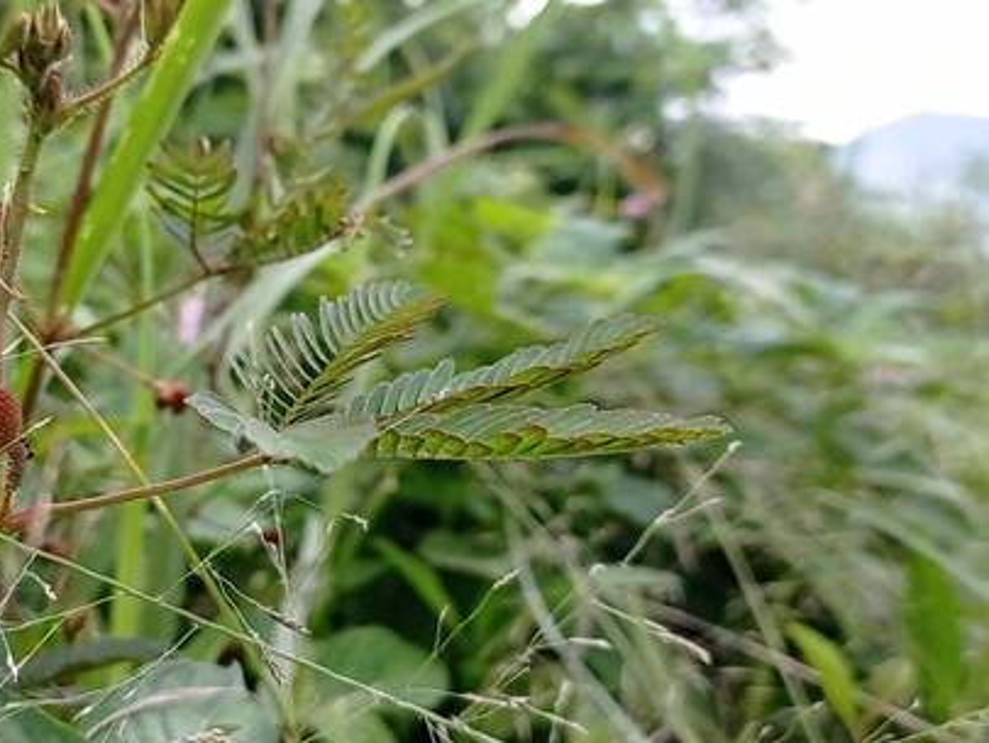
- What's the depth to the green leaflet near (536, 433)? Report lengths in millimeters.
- 364 mm.
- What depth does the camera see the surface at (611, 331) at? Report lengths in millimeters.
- Approximately 377 mm.
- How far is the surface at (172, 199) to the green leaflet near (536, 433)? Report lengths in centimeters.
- They're about 13.4 cm apart.
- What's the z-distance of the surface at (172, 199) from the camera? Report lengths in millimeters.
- Close to 478 mm.
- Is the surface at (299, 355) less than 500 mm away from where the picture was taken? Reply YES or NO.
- YES
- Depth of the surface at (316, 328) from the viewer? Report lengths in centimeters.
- That's 39.8 cm.
